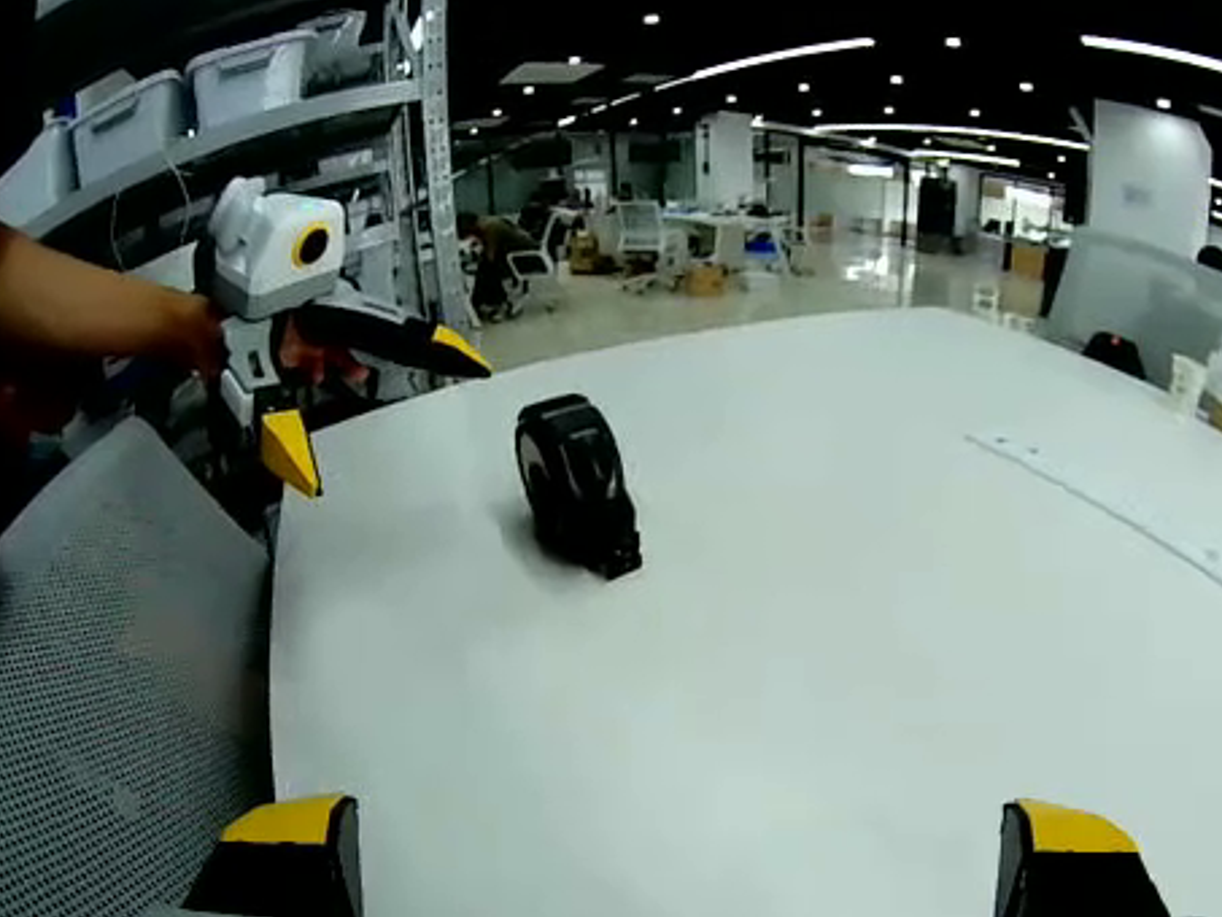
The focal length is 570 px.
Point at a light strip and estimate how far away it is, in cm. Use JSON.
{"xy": [786, 55], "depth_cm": 376.6}
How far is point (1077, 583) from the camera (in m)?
0.299
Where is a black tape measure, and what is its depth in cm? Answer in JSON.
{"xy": [570, 457], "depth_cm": 30.4}
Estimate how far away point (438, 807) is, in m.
0.195
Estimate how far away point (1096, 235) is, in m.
0.831
